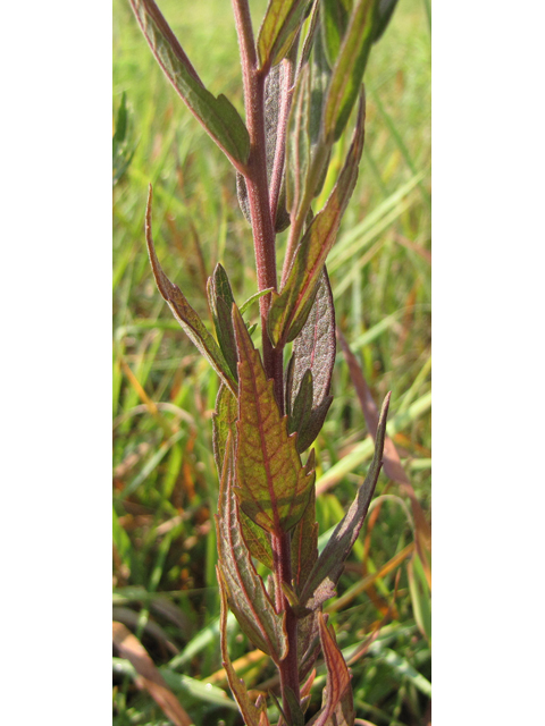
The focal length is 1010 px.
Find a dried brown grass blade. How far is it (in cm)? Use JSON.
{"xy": [390, 457], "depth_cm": 31.3}
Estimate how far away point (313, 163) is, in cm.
18.7
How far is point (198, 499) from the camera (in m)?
0.403
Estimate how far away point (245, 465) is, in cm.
20.6
